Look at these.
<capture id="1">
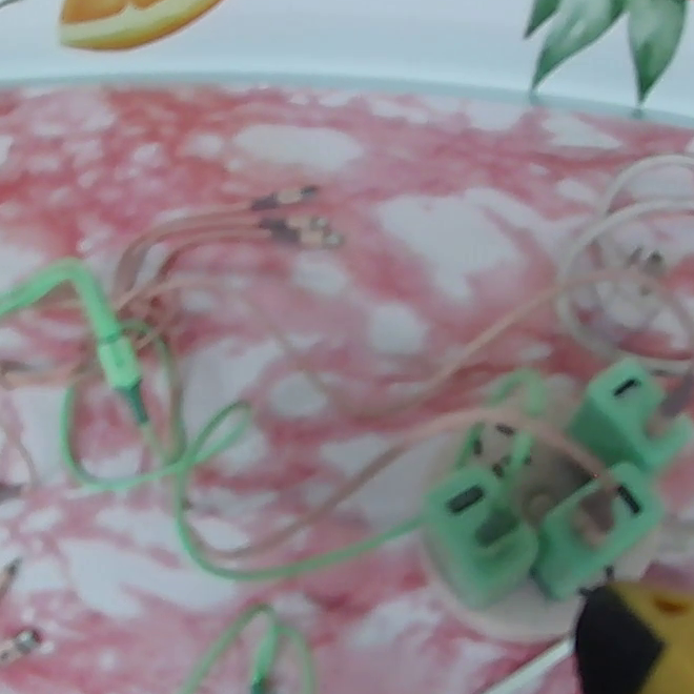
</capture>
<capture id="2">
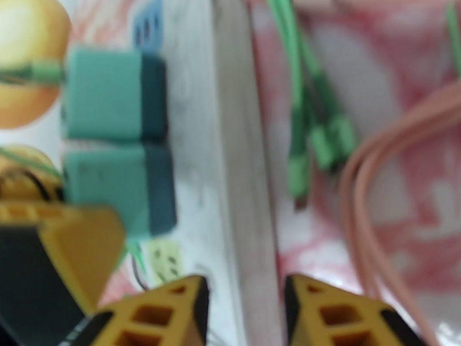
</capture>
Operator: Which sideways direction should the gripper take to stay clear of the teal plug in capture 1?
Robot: Left
